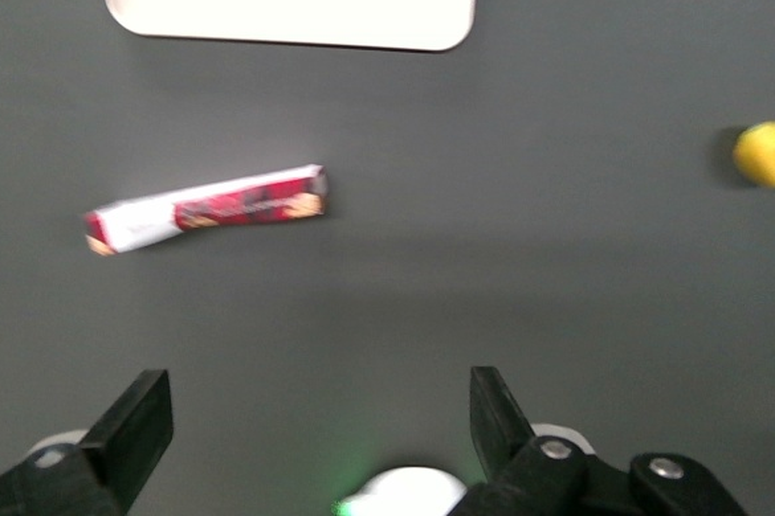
Moving the box located at column 208, row 211 which way, left or right, would make it less off-centre in the picture? right
Rotating the image by a half turn, which half holds the box located at column 208, row 211, right or left? right
